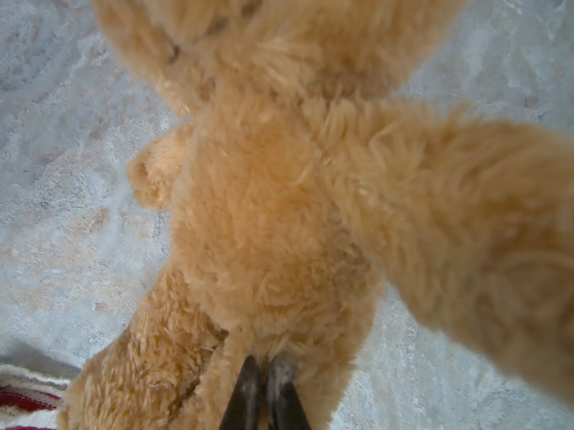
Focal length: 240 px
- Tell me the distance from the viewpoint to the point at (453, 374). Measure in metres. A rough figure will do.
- 0.18 m
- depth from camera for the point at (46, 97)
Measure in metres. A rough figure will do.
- 0.17 m
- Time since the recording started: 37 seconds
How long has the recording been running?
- 37 seconds
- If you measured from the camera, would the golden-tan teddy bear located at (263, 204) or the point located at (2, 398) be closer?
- the golden-tan teddy bear
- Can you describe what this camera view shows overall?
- A fluffy golden-tan stuffed animal lies on a mottled pale grey surface and fills much of the view, with its head partly cut off at the top. Dark gripper tips reach in from the bottom edge over its lower body. A bit of red and white fabric shows in the bottom left corner.
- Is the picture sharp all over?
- No, it looks soft, and the limb on the right is especially blurry.
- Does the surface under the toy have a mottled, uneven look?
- Yes, it does.
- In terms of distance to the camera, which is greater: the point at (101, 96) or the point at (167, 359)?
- the point at (101, 96)
